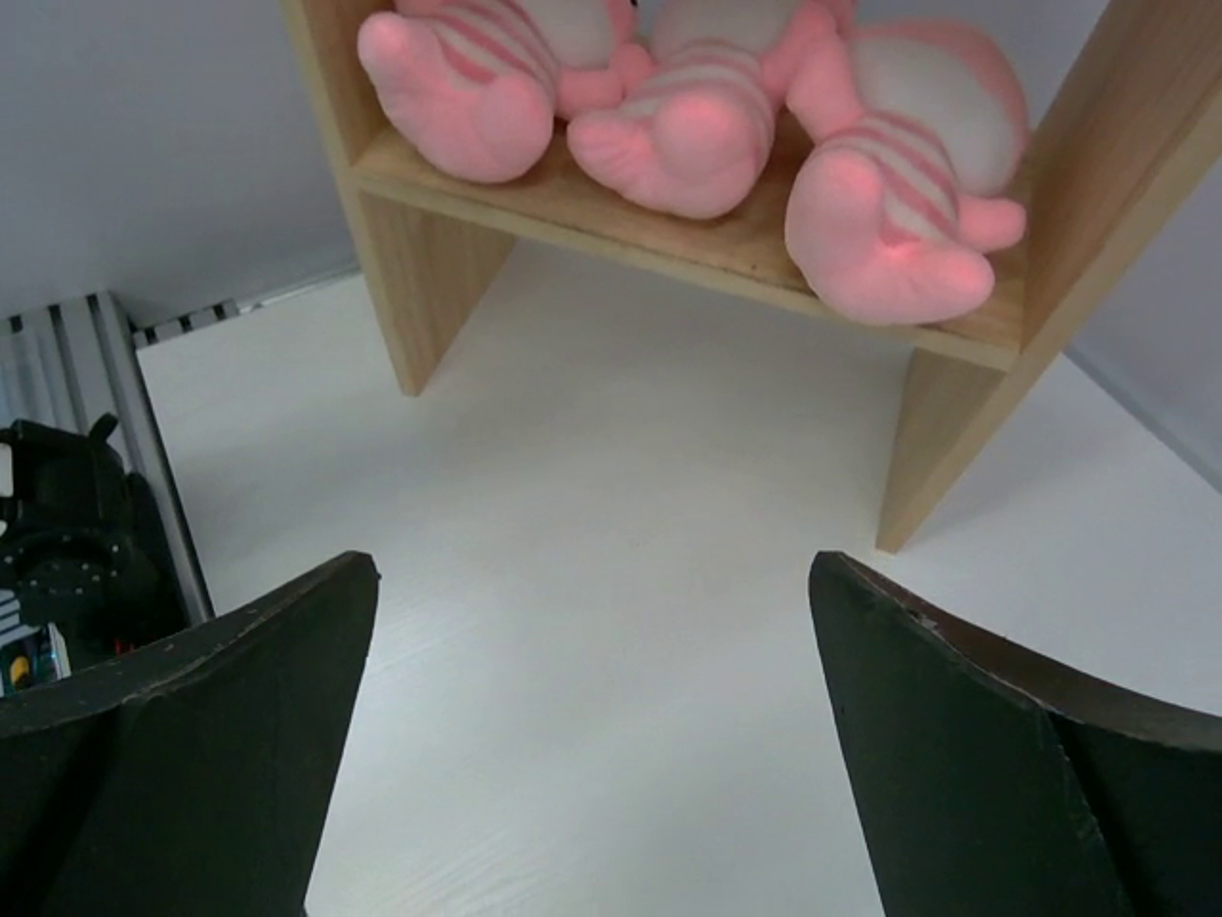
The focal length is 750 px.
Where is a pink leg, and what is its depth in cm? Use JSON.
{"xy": [482, 128], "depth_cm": 36.6}
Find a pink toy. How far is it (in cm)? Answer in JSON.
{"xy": [909, 106], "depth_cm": 34.6}
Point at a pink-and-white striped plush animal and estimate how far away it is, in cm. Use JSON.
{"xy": [684, 148], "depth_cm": 34.0}
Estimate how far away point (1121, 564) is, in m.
0.544
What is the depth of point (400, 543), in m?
0.531
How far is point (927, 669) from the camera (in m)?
0.097
